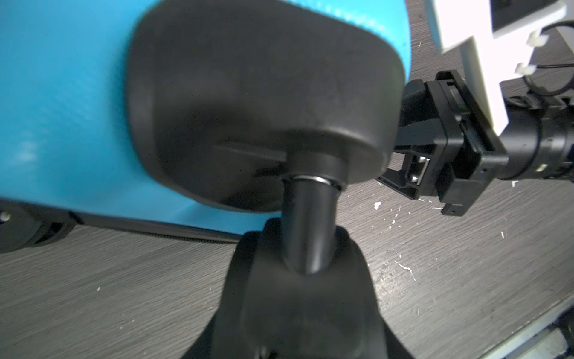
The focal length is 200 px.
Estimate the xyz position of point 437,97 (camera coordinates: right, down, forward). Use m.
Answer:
(0.107, -0.052, 0.150)

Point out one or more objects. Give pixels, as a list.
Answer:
- wheel mount (264, 93)

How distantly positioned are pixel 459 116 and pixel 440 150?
1.03 inches

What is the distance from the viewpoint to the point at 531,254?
277mm

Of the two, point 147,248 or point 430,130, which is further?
point 147,248

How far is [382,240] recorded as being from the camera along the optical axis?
253 mm

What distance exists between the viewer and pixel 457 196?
141mm

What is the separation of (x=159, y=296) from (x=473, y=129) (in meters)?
0.304

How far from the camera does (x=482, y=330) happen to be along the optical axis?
24.5 cm

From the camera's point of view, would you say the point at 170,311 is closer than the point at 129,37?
No

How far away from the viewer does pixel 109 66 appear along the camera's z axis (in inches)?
1.95

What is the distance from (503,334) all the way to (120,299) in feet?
1.442

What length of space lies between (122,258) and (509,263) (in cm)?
47.4

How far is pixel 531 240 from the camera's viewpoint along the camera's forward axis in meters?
0.283

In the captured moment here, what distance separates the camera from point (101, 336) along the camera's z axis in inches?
7.57

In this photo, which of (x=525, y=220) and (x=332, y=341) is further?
(x=525, y=220)

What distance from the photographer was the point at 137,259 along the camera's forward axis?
211 mm

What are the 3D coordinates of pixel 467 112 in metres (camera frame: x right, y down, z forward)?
(0.120, -0.039, 0.139)
